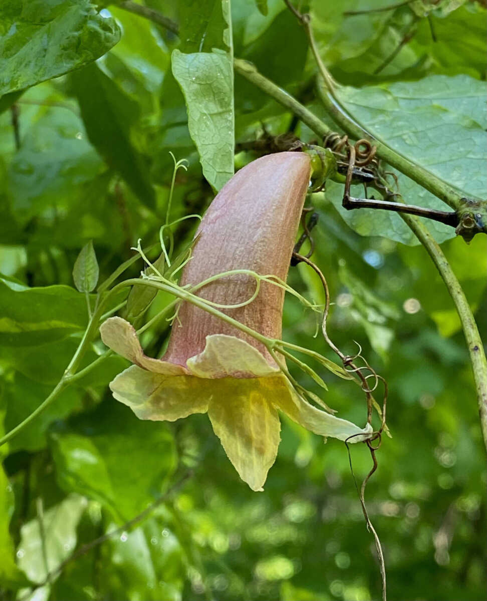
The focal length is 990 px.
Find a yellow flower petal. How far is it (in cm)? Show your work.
Pixel: (247, 425)
Edge pixels: (235, 378), (260, 490)
Apparent size = √((260 - 235)² + (490 - 378)²) = 115 px
True size ≈ 1.7 cm
Distance = focal length × true size / apparent size = 990 × 1.7 / 115 = 14.6 cm
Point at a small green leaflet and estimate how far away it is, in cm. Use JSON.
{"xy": [86, 269], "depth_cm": 16.7}
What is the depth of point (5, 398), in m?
0.20
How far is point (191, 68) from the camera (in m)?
0.16
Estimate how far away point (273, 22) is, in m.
0.21
